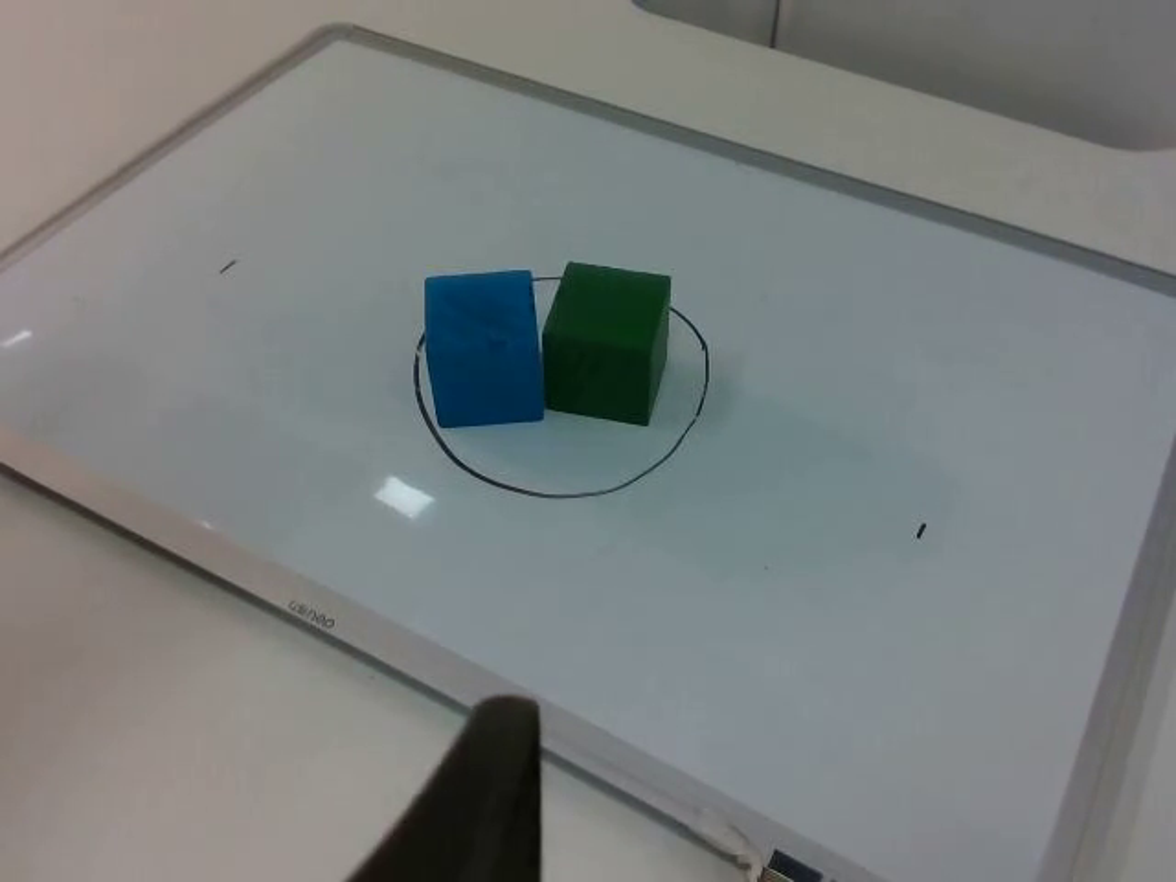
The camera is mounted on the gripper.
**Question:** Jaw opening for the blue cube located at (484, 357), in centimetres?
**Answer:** 4.9

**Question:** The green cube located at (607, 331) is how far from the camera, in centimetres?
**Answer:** 48.1

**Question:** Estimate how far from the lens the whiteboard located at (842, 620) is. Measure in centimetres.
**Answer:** 44.6

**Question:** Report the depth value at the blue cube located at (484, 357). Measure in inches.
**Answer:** 18.9

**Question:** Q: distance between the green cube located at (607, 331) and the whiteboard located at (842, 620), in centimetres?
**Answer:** 15.5

